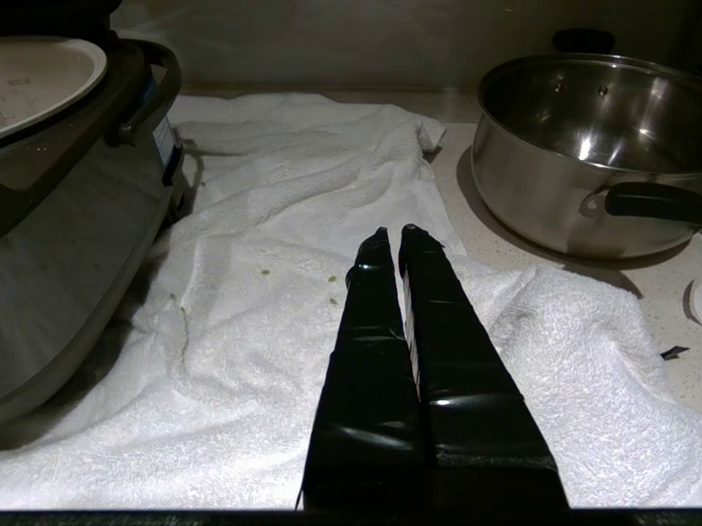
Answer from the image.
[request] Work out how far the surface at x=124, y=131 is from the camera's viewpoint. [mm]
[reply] 342 millimeters
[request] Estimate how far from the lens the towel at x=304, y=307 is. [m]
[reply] 0.395 meters
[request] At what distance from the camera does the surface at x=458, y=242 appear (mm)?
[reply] 459 millimeters
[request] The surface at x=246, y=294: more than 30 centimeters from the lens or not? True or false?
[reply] True
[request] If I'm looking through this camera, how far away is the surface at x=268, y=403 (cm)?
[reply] 33.5 centimeters
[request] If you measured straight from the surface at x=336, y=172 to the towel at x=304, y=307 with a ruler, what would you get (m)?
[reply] 0.190 meters
